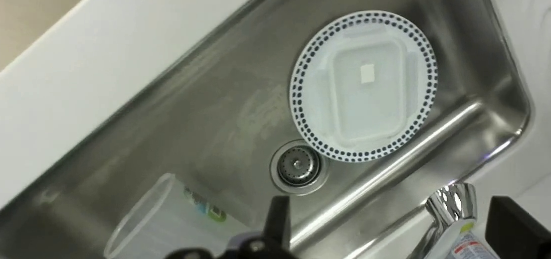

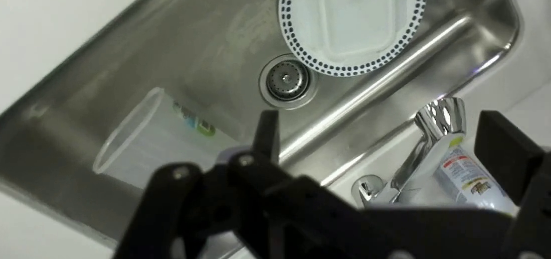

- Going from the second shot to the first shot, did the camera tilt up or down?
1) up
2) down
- 1
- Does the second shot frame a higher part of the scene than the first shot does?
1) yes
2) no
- 2
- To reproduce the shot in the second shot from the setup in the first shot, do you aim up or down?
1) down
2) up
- 1
